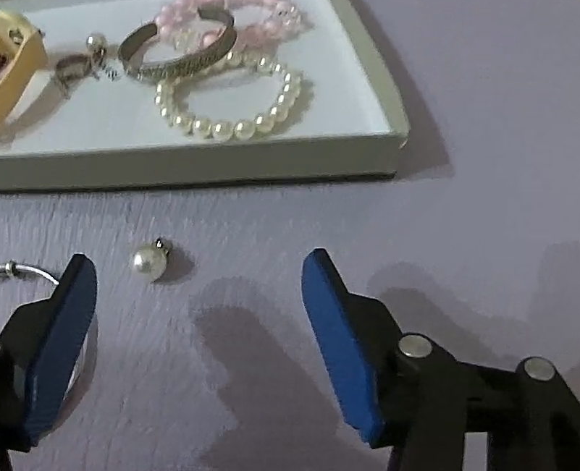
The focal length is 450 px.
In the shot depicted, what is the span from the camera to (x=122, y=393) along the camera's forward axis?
0.131 m

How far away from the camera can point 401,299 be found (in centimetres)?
15.9

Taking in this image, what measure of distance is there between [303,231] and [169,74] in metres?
0.104

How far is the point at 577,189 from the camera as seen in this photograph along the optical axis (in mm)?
197

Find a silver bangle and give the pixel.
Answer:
(180,55)

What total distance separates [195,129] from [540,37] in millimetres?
278

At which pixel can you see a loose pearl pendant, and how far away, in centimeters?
[149,261], 15.2 centimeters

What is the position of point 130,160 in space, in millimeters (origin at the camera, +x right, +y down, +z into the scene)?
(-59, -27, 158)

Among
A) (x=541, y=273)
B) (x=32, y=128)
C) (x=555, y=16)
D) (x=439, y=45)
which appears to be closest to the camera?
(x=541, y=273)

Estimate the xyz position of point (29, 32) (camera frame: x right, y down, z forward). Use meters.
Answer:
(-0.136, -0.105, 0.189)

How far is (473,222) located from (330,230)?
2.52 inches

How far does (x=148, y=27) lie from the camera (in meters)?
0.234

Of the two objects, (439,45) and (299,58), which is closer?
(299,58)

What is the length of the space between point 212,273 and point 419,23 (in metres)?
0.228

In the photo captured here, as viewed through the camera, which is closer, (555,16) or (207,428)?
(207,428)

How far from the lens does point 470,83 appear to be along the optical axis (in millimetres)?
238

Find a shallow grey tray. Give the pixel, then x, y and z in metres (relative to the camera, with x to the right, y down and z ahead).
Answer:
(115, 171), at (-0.067, -0.024, 0.162)

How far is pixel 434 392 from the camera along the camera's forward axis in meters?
0.075

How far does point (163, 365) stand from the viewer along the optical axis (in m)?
0.139

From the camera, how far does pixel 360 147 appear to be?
169mm

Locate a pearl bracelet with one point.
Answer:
(231, 105)
